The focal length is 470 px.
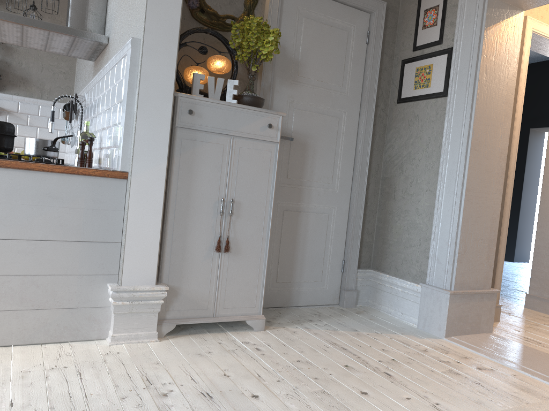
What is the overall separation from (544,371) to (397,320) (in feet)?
3.35

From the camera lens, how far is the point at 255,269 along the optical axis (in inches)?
109

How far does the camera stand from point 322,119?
11.1ft

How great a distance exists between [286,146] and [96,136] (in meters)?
1.27

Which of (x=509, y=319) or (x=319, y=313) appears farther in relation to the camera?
(x=509, y=319)

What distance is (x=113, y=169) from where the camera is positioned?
100 inches

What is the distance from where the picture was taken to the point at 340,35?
3394 millimetres

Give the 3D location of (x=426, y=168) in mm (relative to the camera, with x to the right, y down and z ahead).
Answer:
(917, -256, 3313)

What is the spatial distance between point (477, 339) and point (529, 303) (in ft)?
4.91

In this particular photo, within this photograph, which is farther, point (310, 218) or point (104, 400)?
point (310, 218)

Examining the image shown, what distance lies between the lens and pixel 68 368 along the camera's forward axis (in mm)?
2011

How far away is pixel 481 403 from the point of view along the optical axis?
6.90ft

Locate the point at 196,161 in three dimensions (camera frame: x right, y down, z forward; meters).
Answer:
(-0.53, -0.23, 2.54)

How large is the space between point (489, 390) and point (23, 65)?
206 inches

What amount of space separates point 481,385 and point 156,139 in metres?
2.01

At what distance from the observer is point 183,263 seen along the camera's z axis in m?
2.55

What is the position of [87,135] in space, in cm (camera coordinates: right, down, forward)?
(-126, -42, 288)

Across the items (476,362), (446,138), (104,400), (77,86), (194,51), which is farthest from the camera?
(77,86)

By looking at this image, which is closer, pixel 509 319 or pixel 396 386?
pixel 396 386

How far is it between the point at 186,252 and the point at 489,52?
225cm

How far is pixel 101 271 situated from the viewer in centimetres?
235

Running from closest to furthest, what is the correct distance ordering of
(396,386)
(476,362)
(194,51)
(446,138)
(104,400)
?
(104,400), (396,386), (476,362), (194,51), (446,138)

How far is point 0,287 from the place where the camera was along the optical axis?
2.14 meters
